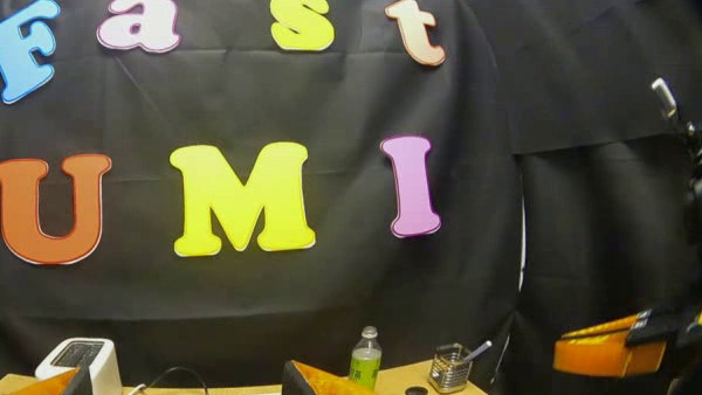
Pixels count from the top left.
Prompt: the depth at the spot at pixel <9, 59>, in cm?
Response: 58.4

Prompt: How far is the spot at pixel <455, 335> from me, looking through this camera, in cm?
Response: 105.6

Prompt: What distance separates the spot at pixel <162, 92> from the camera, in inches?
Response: 29.9

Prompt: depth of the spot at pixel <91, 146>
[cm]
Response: 68.2

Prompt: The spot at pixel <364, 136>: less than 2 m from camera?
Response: yes

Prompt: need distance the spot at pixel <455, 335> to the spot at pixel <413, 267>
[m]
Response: 0.308

